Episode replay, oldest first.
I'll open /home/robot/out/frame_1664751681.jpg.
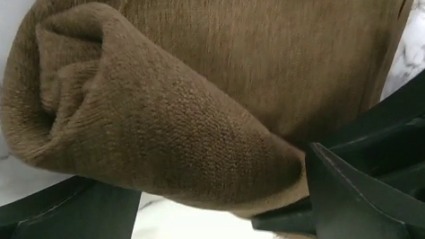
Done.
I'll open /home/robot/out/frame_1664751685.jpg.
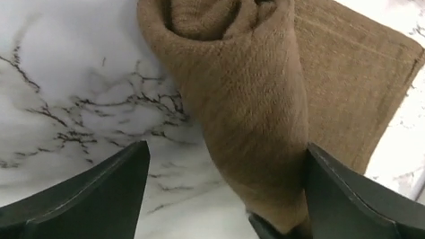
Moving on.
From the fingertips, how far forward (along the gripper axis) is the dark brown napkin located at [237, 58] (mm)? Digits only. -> 7
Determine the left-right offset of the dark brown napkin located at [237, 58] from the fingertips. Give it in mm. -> right by 6
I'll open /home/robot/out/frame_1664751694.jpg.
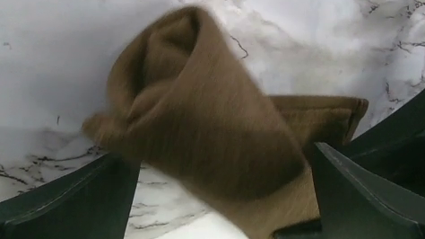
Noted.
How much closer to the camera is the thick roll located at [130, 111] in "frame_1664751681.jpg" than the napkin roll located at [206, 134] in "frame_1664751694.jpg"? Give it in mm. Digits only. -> 38
